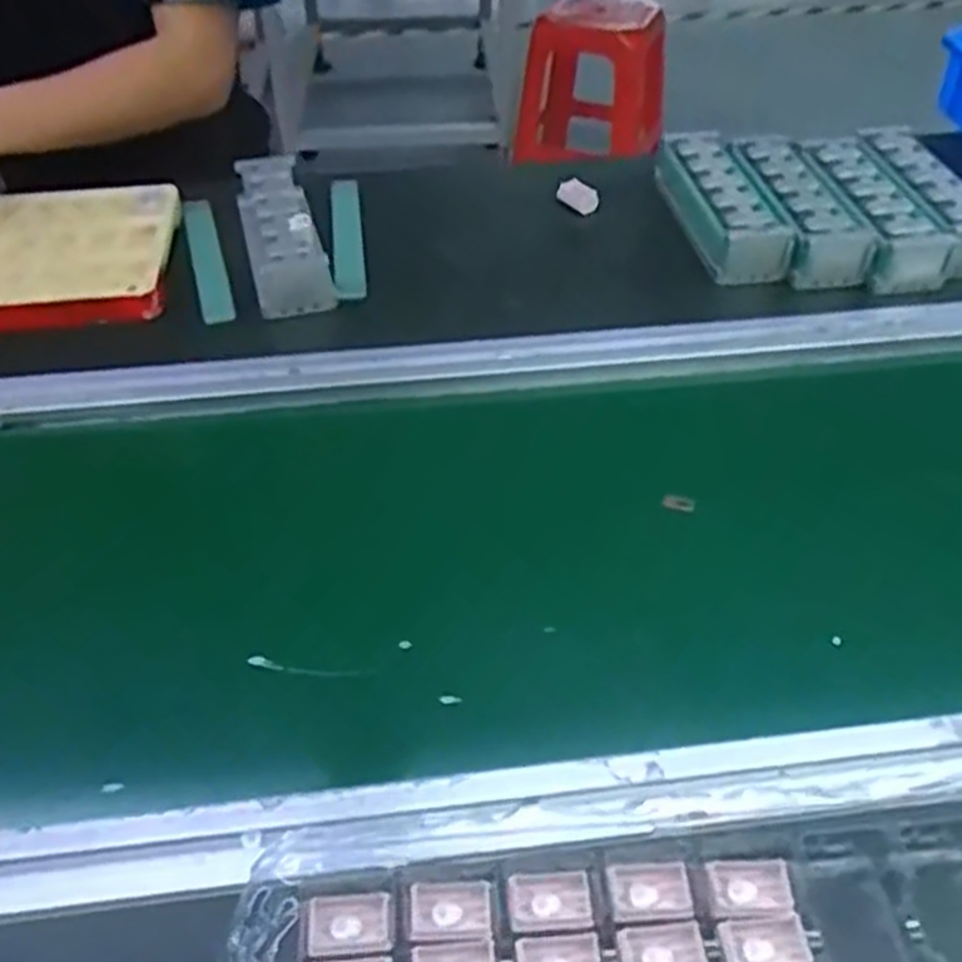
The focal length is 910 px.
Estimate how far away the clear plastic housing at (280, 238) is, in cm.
76.2
